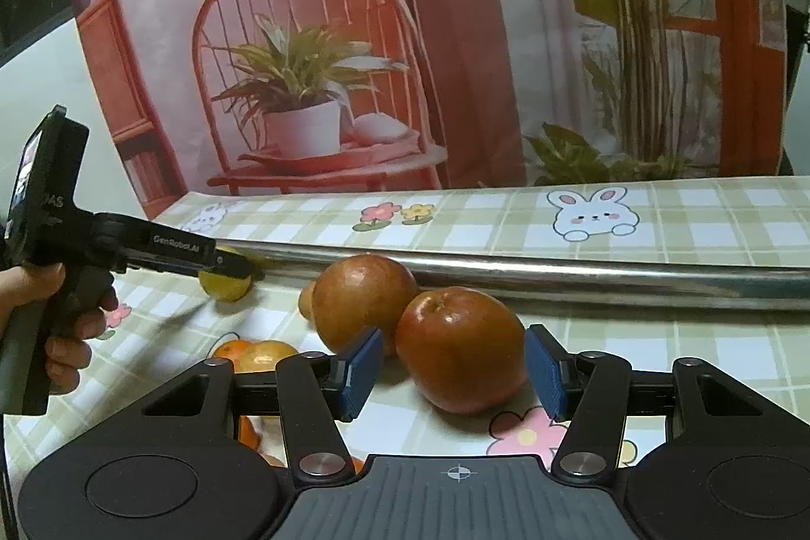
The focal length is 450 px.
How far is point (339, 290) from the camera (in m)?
0.245
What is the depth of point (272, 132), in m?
0.679
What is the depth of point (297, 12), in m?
0.559
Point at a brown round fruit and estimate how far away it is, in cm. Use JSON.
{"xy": [459, 341], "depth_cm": 20.1}
